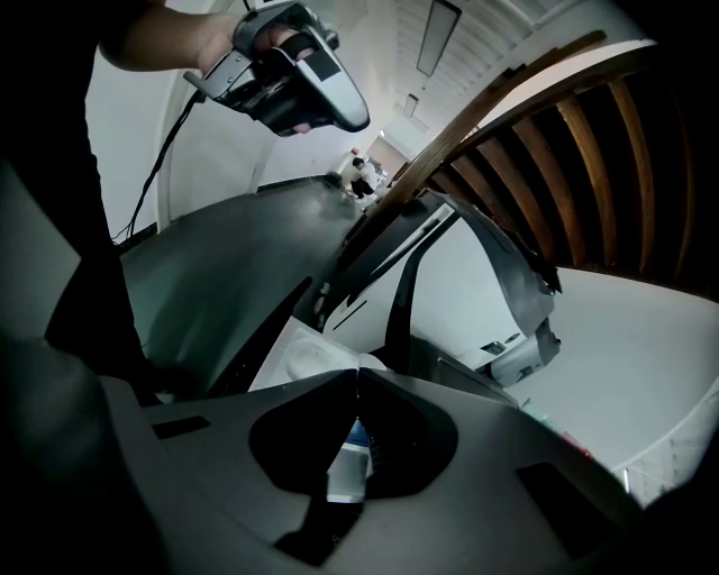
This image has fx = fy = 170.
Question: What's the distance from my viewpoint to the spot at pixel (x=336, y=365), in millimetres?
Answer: 188

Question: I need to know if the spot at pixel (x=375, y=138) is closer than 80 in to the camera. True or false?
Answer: false

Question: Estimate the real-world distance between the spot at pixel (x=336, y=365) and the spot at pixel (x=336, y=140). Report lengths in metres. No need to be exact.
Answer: 3.56

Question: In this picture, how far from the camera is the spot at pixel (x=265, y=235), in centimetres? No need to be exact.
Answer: 130

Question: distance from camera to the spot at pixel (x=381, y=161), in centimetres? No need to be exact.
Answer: 400

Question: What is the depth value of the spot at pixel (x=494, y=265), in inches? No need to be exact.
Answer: 13

